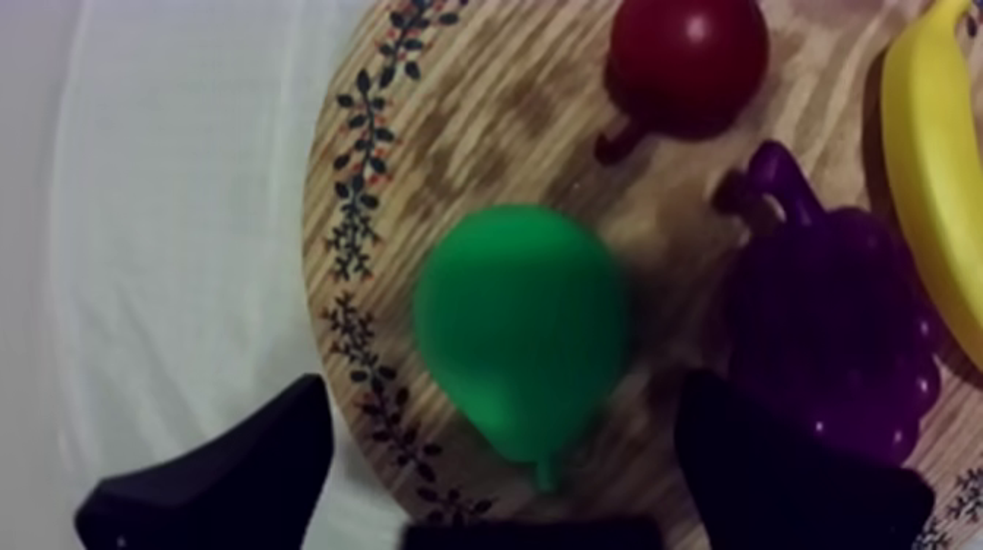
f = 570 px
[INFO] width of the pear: 7 cm.
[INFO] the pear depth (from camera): 15 cm.
